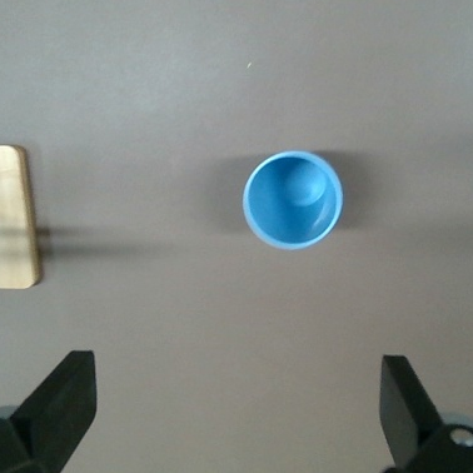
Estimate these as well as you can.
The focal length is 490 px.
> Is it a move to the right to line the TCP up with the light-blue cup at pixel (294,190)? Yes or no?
yes
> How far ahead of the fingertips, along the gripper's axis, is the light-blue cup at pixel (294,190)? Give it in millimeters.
332 millimeters
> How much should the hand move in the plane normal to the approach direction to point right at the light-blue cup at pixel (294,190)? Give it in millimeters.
right 35 millimeters, up 42 millimeters
